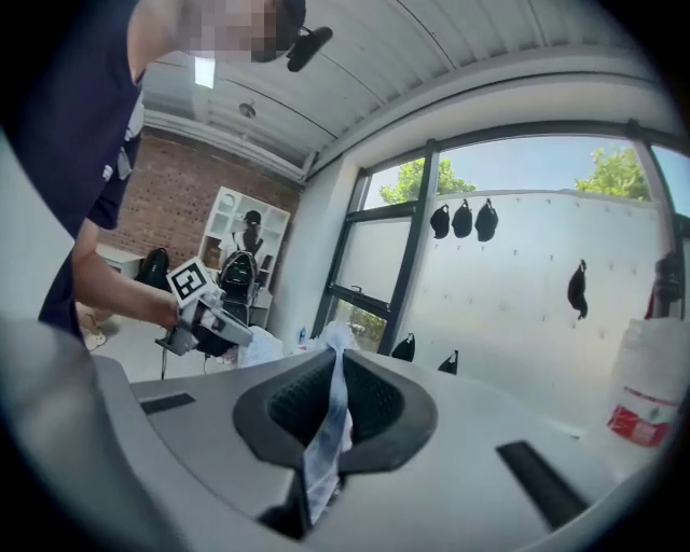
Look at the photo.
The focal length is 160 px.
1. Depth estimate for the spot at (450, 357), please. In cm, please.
Approximately 79 cm
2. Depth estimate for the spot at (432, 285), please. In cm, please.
Approximately 100 cm
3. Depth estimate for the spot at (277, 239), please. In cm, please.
Approximately 221 cm
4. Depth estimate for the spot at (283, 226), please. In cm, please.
Approximately 222 cm
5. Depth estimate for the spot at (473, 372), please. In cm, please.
Approximately 67 cm
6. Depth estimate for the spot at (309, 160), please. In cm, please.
Approximately 211 cm
